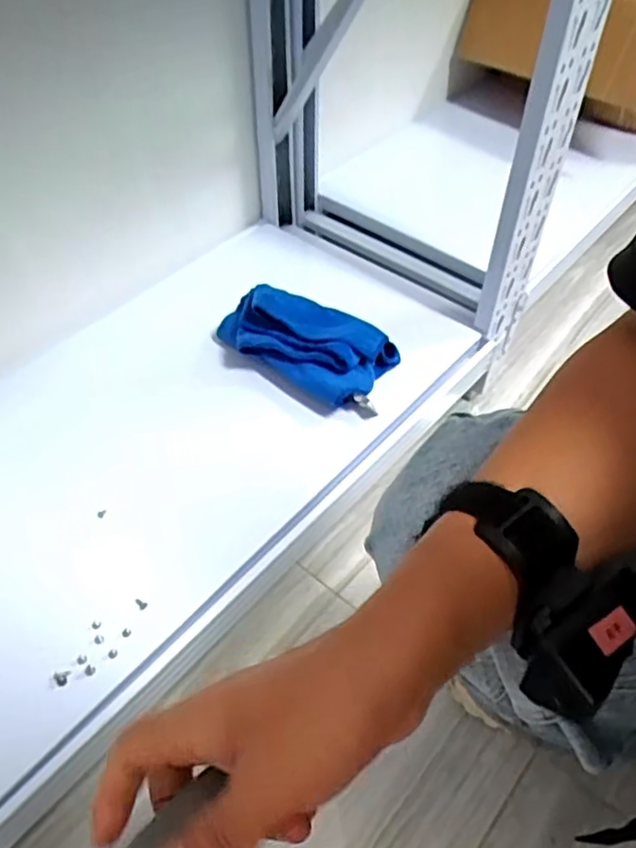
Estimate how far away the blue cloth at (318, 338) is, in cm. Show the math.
Endpoints: (239, 301), (374, 385)
Real size ≈ 18.7 cm
Apparent size = √((374 − 239)² + (385 − 301)²) = 159 px
Focal length ≈ 680 px
Distance from the camera = focal length × real size ÷ apparent size = 680 × 18.7 ÷ 159 = 80.0 cm
